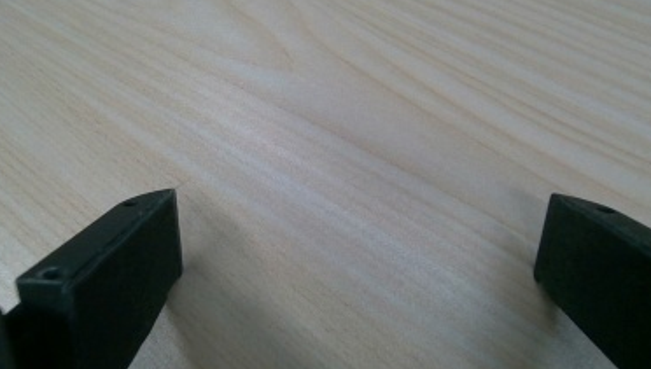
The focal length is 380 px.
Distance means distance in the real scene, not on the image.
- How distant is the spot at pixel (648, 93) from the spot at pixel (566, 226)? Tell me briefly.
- roughly 0.085 m
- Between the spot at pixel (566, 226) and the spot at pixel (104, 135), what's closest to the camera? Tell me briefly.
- Closer: the spot at pixel (566, 226)
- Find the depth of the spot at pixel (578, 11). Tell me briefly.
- 0.144 m, roughly.
